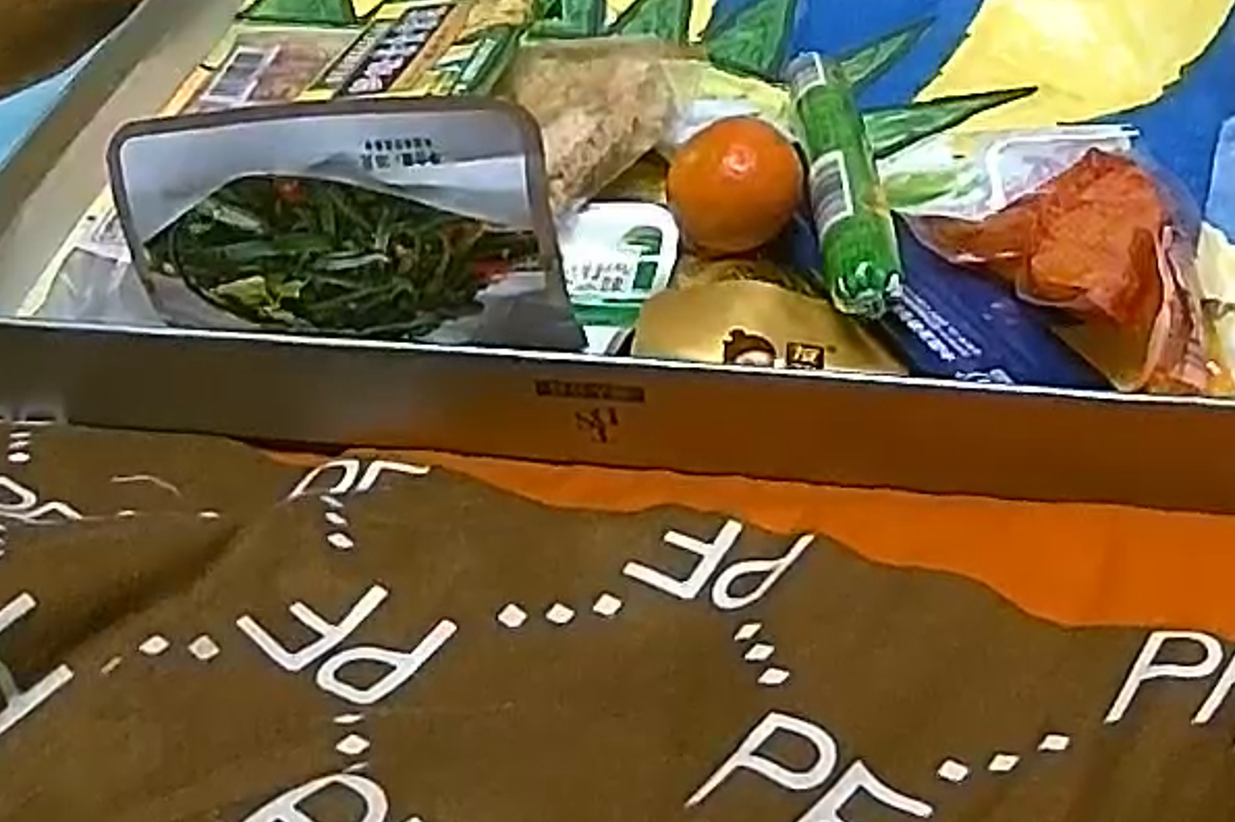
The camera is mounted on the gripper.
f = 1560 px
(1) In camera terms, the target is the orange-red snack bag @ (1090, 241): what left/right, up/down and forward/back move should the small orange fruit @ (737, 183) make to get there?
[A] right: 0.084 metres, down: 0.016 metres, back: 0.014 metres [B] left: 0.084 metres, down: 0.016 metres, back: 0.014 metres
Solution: A
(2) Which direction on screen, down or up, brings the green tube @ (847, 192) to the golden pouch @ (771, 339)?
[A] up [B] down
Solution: B
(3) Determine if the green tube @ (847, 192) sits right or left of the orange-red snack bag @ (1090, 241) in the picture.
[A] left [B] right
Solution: A
